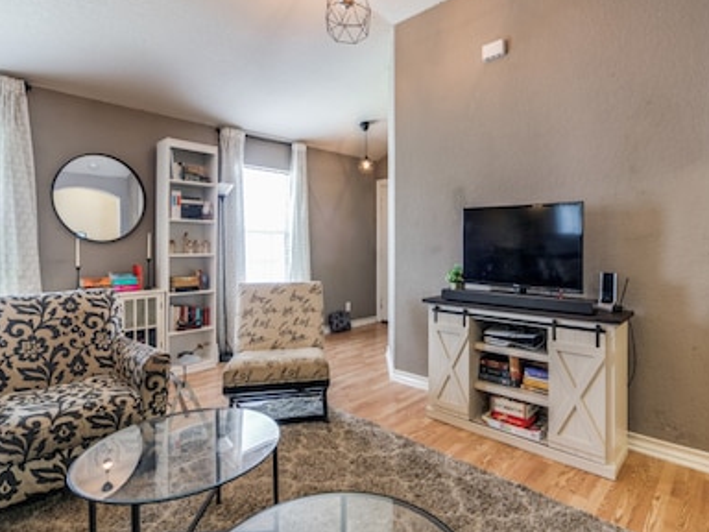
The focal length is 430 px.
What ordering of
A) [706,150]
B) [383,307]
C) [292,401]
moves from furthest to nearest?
[383,307], [292,401], [706,150]

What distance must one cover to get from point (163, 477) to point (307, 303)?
1.77 metres

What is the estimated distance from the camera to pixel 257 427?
198 centimetres

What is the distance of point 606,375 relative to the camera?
208 centimetres

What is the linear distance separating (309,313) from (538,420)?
67.6 inches

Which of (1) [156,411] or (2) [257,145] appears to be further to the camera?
(2) [257,145]

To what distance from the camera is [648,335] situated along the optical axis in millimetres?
2262

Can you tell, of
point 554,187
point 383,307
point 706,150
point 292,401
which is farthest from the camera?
point 383,307

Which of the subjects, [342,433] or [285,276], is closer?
[342,433]

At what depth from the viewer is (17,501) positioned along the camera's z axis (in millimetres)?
2033

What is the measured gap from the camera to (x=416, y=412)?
3.00 metres

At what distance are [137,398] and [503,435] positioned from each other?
6.47 ft

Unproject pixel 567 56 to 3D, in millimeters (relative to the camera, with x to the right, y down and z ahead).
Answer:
(1329, -1295, 2464)

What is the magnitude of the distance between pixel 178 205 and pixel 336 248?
7.07 feet

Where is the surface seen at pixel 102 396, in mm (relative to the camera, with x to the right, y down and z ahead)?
(-1151, 597, 2189)

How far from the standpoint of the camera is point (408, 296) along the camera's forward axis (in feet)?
11.4

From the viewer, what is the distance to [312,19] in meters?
3.24

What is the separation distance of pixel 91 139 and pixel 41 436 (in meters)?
2.82

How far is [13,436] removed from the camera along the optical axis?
6.47 feet

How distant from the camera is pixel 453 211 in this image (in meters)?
3.14

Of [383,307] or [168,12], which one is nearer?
[168,12]

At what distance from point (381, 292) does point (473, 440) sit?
3850 mm

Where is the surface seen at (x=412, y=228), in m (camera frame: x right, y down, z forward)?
(0.50, -0.31, 3.43)
